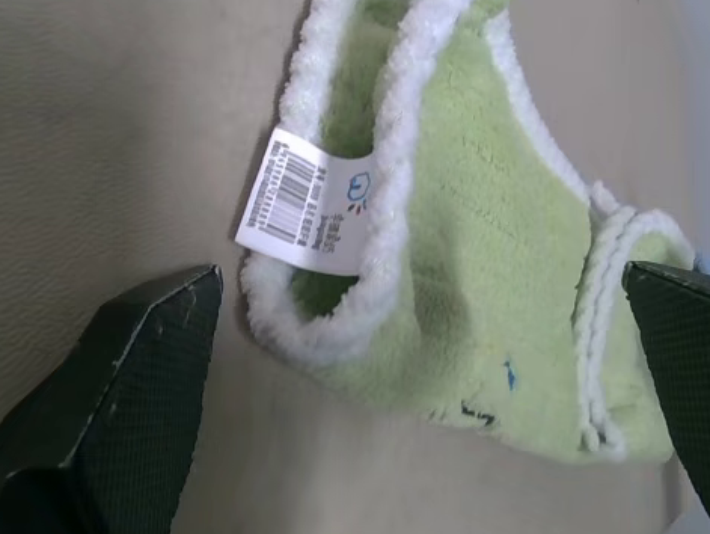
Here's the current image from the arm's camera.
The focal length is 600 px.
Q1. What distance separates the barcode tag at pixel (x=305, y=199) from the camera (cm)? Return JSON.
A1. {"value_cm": 11.2}

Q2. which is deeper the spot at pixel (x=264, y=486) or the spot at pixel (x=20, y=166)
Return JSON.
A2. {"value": "spot at pixel (x=264, y=486)"}

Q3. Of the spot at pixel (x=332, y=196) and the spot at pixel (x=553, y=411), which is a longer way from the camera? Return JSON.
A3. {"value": "spot at pixel (x=553, y=411)"}

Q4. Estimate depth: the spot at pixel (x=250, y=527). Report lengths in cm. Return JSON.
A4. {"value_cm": 10.5}

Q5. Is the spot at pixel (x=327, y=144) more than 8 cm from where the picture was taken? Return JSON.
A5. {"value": true}

